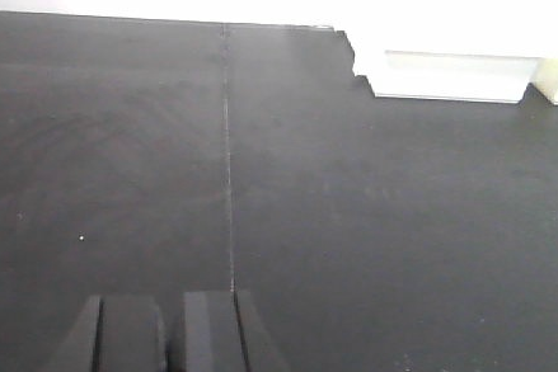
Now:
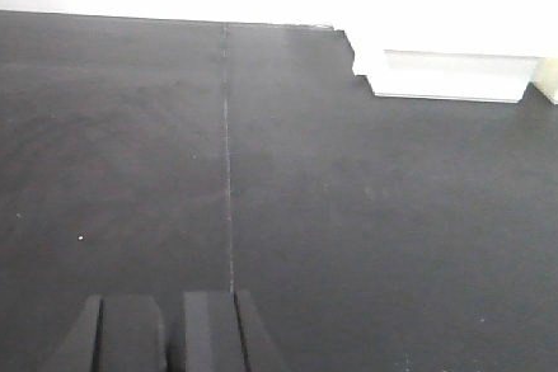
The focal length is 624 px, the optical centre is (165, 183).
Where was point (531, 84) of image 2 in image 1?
[531, 84]
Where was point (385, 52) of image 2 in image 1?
[386, 53]
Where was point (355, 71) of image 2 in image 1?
[355, 72]
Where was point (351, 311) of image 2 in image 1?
[351, 311]
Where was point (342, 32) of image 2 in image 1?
[342, 32]
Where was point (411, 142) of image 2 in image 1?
[411, 143]
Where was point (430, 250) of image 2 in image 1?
[430, 250]
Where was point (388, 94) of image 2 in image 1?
[388, 95]
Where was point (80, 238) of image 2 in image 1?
[81, 238]
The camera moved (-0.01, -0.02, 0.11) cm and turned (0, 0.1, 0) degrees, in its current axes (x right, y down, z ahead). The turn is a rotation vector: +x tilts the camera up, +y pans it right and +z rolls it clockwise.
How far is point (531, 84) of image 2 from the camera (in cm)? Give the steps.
Match in image 1: (531, 84)
Lens distortion: small
With the camera's turn undone = (531, 84) rotated by (0, -0.1, 0) degrees = (530, 84)
Shift in x = 530 − 531 = -1 px, too small to triangulate
Depth ≈ 60.8 cm
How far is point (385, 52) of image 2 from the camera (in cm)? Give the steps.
Match in image 1: (386, 53)
Lens distortion: small
With the camera's turn undone = (386, 53) rotated by (0, -0.1, 0) degrees = (385, 53)
Shift in y = 53 − 52 = 1 px, too small to triangulate
Depth ≈ 54.6 cm
